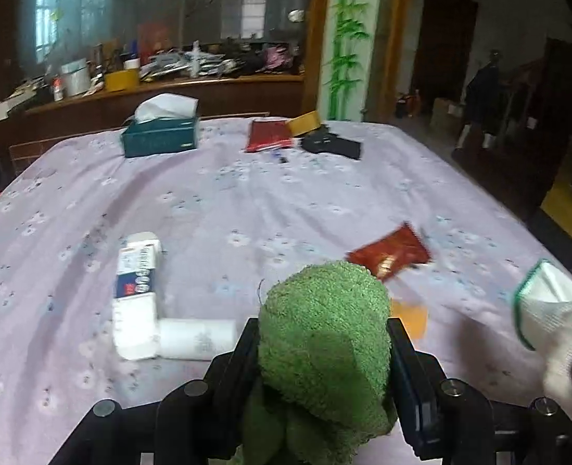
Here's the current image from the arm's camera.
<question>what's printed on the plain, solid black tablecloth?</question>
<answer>it's pale with a floral print, not solid black</answer>
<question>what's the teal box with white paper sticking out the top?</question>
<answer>a tissue box</answer>
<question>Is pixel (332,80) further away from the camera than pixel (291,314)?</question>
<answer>yes</answer>
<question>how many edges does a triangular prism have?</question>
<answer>A triangular prism has nine edges.</answer>
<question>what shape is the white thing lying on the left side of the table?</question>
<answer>It's L-shaped, with one arm pointing away from the camera and the other pointing right.</answer>
